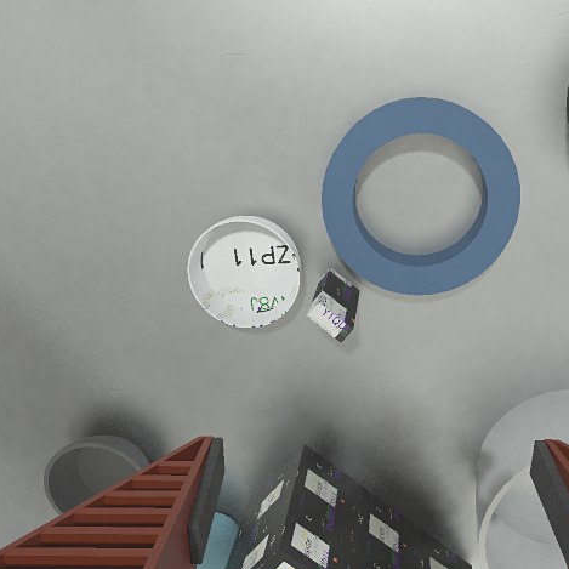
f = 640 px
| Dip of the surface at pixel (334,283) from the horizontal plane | 90° |
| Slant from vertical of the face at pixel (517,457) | 3° |
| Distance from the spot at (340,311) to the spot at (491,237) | 96 mm |
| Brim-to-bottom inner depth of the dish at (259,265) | 20 mm |
